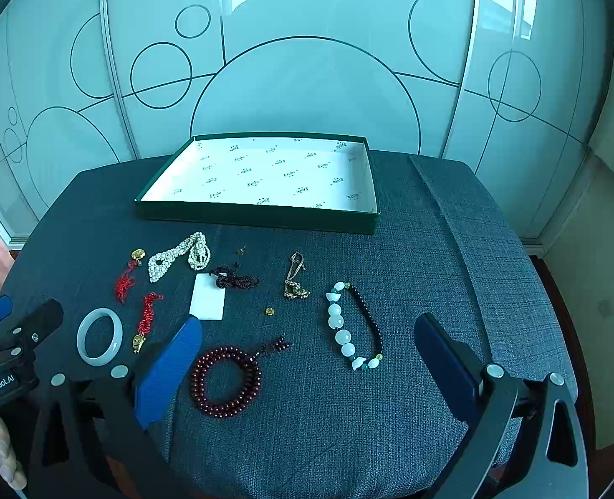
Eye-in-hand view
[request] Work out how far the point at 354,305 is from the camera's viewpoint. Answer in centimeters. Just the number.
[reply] 24.3
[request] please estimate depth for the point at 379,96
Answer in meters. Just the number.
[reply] 0.411
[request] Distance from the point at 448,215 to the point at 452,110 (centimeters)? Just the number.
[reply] 26.8
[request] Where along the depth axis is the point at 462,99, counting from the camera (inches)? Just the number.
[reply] 15.5
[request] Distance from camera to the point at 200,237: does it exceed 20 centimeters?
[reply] yes
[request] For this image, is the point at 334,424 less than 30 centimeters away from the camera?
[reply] yes
